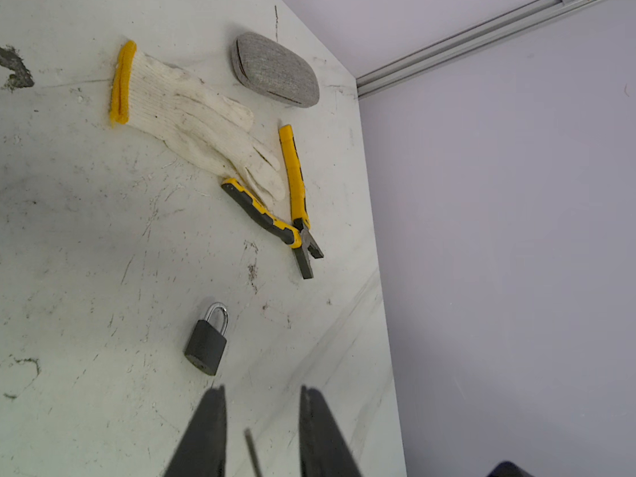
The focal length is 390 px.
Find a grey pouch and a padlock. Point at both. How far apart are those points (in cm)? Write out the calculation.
Grey pouch: at (272, 70), depth ≈ 42.9 cm
Padlock: at (207, 342), depth ≈ 30.3 cm
Difference in the image plane ≈ 24.2 cm
Depth difference = 42.9 − 30.3 = 12.6 cm
Total distance = √(difference in the image plane² + depth difference²) = √(24.2² + 12.6²) = 27.3 cm
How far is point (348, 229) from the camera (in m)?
0.589
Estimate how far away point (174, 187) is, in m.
0.324
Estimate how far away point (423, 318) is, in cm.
67.7
